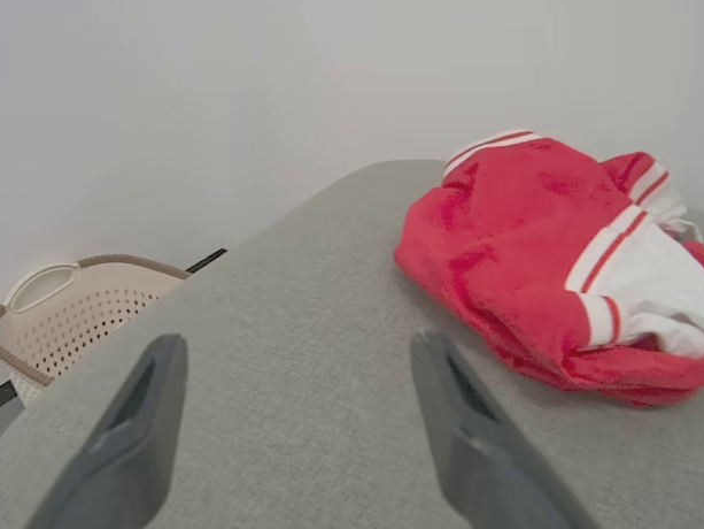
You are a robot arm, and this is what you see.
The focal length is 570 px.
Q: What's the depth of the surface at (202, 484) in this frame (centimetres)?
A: About 23.6 centimetres from the camera.
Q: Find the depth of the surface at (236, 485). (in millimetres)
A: It's roughly 237 millimetres from the lens.
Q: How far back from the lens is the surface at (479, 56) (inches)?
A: Depth: 27.4 inches.
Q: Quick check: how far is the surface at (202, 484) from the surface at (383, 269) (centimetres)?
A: It's about 18.8 centimetres.
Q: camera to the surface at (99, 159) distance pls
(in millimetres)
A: 878 millimetres, roughly.
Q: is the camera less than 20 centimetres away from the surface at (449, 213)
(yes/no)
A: No
